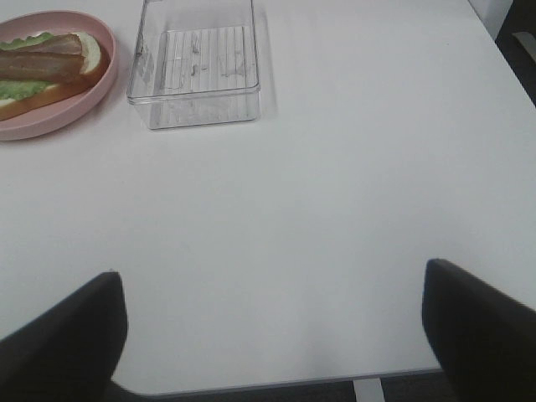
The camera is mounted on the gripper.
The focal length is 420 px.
Are my finger tips less than 500 millimetres off from the plate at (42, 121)? True or false?
true
